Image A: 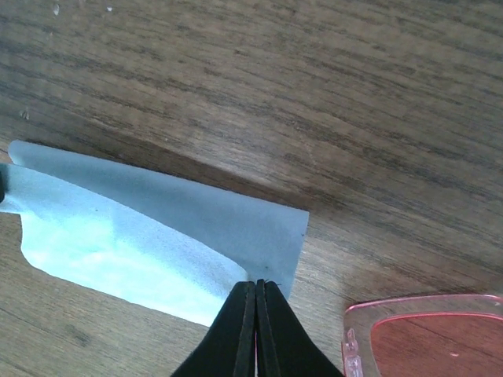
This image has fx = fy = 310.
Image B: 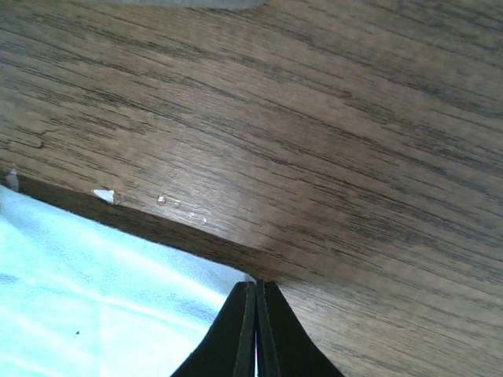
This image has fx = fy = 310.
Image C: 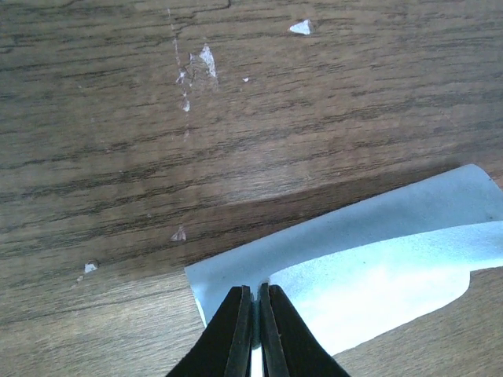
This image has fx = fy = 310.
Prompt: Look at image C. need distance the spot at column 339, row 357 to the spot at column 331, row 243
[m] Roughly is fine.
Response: I get 0.06 m.

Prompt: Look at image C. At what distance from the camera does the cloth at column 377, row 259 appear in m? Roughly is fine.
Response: Looks like 0.13 m.

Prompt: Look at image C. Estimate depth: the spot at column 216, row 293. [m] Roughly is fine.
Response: Somewhere near 0.12 m.

